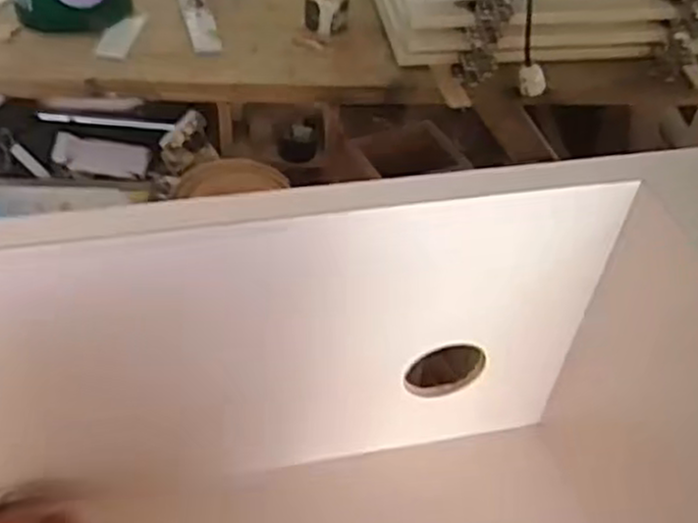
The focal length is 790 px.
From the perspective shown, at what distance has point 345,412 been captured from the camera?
0.708 metres

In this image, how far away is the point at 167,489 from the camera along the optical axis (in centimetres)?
70.4

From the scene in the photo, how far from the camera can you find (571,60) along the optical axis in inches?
53.40

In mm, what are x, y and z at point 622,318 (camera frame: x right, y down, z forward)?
(189, 39, 563)

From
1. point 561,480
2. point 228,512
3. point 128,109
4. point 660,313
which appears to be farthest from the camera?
point 128,109

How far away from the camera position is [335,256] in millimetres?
705

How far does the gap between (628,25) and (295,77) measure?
1.786 ft

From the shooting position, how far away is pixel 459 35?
114.5cm

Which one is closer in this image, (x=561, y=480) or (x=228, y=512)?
(x=561, y=480)

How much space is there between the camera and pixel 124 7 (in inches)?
48.21

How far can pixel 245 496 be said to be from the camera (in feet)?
2.317

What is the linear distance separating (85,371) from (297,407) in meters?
0.190

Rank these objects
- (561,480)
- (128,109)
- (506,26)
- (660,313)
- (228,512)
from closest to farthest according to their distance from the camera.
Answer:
(660,313), (561,480), (228,512), (506,26), (128,109)

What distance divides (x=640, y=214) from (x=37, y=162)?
100.1cm

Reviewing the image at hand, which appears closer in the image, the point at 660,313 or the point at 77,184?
the point at 660,313

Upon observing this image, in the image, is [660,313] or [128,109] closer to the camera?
[660,313]

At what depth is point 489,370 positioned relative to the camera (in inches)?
27.00

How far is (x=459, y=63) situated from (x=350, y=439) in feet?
2.250

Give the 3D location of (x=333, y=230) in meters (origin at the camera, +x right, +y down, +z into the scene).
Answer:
(-0.015, -0.028, 0.703)

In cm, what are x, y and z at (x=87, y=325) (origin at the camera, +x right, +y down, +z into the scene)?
(-23.1, 5.6, 68.9)

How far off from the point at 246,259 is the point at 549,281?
259 mm

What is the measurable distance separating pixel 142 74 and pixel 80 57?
0.119m

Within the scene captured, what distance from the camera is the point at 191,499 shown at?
0.704 metres
